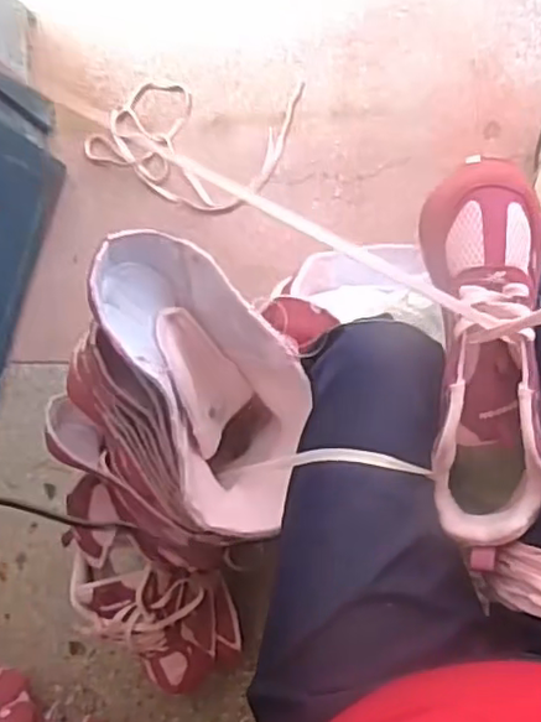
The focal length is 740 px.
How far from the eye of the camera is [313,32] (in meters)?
1.116

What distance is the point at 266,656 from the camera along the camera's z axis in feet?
1.758

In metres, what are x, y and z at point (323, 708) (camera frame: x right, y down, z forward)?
(0.034, 0.230, 0.460)

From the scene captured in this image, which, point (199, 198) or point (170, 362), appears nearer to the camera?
point (170, 362)

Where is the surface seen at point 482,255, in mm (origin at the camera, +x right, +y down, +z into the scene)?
(141, -67, 491)

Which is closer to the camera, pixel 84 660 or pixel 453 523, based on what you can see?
pixel 453 523

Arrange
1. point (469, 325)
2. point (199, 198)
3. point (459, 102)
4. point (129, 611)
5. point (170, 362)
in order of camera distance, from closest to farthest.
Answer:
point (469, 325), point (170, 362), point (129, 611), point (459, 102), point (199, 198)

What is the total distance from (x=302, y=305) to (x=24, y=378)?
607 millimetres

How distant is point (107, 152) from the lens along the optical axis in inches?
45.96

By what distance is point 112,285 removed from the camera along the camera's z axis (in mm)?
549

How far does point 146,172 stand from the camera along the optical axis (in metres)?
1.143

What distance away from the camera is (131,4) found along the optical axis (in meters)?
1.235

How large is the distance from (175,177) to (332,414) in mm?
665

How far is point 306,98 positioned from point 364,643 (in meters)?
0.816

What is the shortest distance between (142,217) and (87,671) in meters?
0.649

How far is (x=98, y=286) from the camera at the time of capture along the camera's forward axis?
0.524 m

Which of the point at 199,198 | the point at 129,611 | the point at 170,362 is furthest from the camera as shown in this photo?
the point at 199,198

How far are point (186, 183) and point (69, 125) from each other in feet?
0.684

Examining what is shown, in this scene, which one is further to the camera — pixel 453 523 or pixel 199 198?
pixel 199 198

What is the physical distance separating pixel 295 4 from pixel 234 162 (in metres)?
0.249

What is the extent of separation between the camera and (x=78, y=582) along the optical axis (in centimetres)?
85.4

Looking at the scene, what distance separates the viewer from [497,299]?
48.5cm

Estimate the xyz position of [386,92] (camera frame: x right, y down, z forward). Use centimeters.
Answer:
(16.3, -34.9, 105.1)
